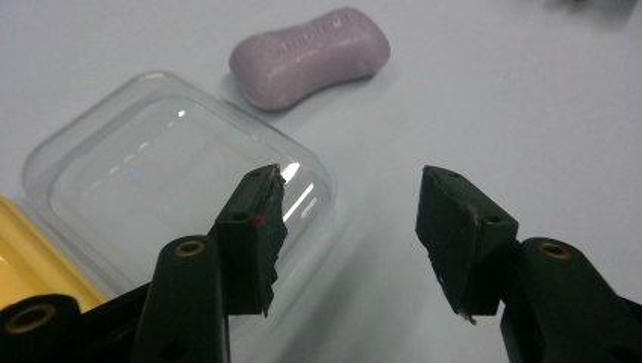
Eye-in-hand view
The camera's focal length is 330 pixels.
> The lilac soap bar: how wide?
1.5in
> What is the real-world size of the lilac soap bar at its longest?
3.6in
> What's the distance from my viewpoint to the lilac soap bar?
7.1in
